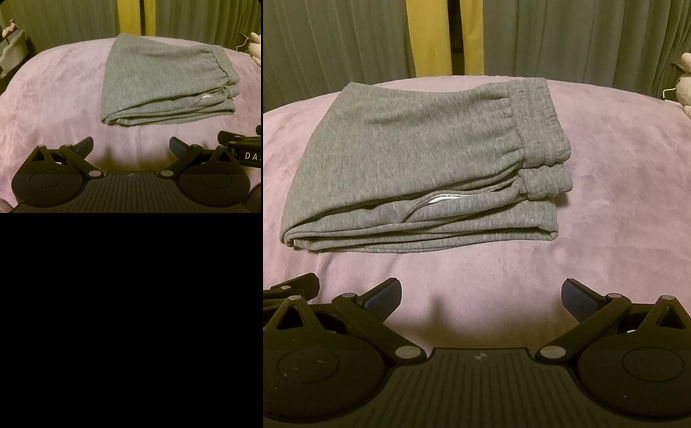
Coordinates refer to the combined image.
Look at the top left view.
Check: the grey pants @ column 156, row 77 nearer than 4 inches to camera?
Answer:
No.
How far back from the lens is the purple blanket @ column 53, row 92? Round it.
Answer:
Roughly 29 centimeters.
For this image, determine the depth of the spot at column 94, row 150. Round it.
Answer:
Roughly 20 centimeters.
